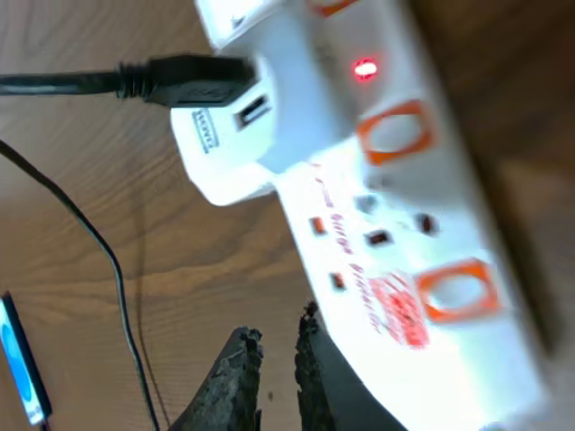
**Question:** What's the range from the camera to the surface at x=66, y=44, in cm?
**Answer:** 29.0 cm

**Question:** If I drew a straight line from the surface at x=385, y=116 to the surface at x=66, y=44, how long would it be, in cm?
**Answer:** 27.8 cm

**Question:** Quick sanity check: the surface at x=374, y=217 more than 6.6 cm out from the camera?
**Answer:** yes

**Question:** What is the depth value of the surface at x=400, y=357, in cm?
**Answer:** 14.2 cm

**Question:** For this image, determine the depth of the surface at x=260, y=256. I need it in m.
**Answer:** 0.207 m

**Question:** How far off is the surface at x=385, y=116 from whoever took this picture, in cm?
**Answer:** 13.1 cm

